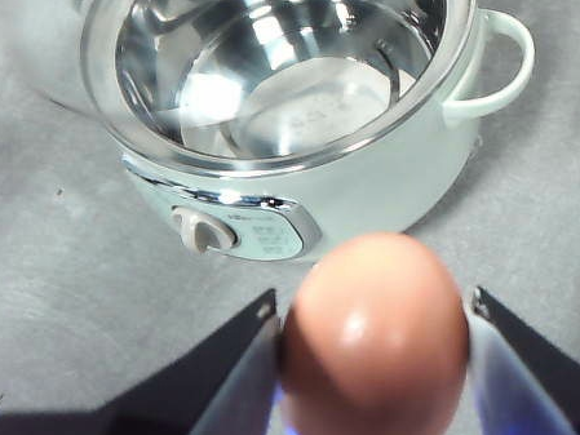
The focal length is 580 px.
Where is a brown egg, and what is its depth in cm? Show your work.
Pixel: (373, 342)
Edge pixels: (282, 352), (466, 352)
Apparent size = 466 - 282 = 184 px
Real size ≈ 3.8 cm
Distance = focal length × real size / apparent size = 580 × 3.8 / 184 = 12.0 cm
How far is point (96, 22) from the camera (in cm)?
36.7
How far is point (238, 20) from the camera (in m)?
0.446
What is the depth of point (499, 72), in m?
0.470
